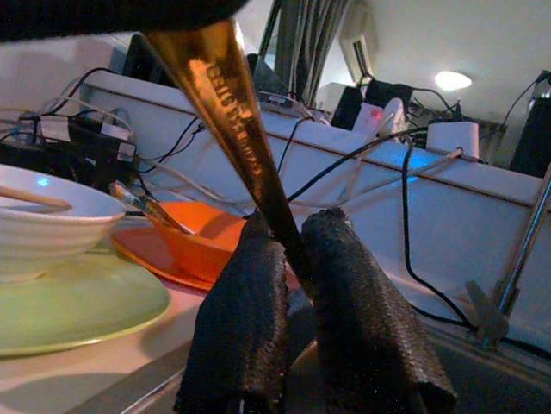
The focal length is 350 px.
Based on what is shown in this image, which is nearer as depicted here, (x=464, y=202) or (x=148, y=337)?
(x=148, y=337)

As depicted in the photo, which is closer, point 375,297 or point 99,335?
point 375,297

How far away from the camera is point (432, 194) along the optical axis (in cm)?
50.0

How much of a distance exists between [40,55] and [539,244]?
924 millimetres

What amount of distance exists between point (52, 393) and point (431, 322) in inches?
17.64

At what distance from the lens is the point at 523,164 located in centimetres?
54.9

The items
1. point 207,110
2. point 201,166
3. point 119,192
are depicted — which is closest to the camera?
point 207,110

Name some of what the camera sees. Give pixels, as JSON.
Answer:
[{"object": "golden utensil handle", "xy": [237, 113]}]

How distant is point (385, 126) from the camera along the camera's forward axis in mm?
544

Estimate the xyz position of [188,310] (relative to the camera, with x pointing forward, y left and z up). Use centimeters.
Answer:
(30.2, 7.6, -9.7)

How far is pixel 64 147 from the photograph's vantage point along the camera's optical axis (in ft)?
1.997

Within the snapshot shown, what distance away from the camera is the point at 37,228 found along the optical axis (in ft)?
0.716

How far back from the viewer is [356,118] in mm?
614

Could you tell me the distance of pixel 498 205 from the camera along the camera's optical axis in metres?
0.472

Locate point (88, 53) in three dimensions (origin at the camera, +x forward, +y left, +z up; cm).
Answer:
(77.5, 41.9, 32.8)

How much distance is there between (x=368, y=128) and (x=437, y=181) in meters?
0.153

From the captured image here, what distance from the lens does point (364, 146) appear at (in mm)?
504

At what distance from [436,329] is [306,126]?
354 millimetres
